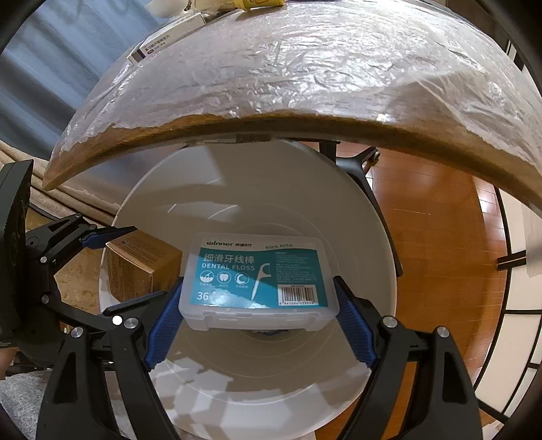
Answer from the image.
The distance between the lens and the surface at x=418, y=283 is 66 cm.
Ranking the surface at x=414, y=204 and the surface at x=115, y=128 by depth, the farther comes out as the surface at x=414, y=204.
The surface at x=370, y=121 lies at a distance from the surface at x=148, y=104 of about 12 cm.
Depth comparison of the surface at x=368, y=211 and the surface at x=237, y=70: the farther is the surface at x=368, y=211.
